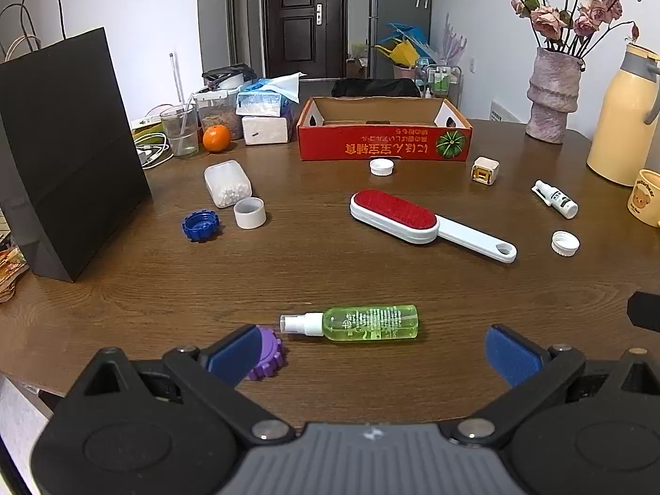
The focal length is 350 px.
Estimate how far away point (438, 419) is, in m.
0.266
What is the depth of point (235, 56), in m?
3.365
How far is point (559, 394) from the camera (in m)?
0.072
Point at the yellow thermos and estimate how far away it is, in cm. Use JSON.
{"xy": [623, 115], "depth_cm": 57.0}
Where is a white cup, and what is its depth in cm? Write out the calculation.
Location: (249, 213)
Edge pixels: (234, 217), (265, 209)
Size in the image = sqrt((265 - 234)**2 + (217 - 209)**2) = 32 px
Physical size ~ 4.4 cm
Depth = focal length * physical size / size in the image = 350 * 4.4 / 32 = 48.1 cm
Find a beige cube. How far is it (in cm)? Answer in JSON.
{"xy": [485, 171], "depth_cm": 58.5}
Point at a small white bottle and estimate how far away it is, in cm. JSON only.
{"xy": [556, 200], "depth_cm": 52.8}
